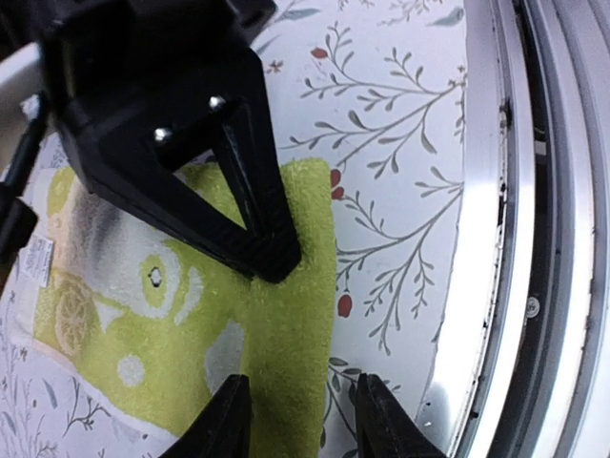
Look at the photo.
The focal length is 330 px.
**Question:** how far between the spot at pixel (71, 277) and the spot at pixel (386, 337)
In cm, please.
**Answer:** A string stretched from the spot at pixel (71, 277) to the spot at pixel (386, 337) would measure 18.5 centimetres.

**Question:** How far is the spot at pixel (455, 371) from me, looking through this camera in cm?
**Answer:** The camera is separated from the spot at pixel (455, 371) by 10.1 centimetres.

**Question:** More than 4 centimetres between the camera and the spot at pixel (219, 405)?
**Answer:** Yep.

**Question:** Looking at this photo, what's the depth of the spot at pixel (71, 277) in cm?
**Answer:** The spot at pixel (71, 277) appears at a camera distance of 16.8 centimetres.

